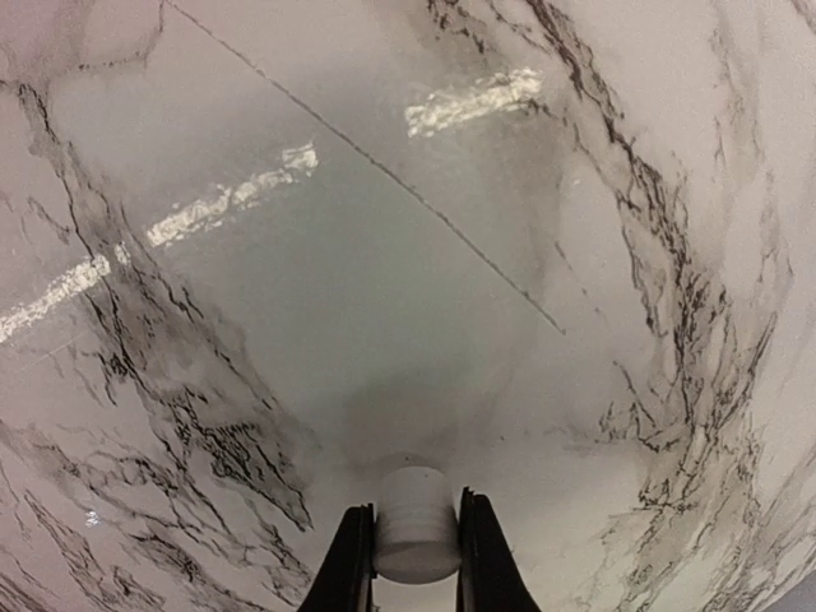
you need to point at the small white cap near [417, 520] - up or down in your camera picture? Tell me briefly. Looks like up.
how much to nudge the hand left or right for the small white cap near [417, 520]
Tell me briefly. Just about 0.3 cm to the right.
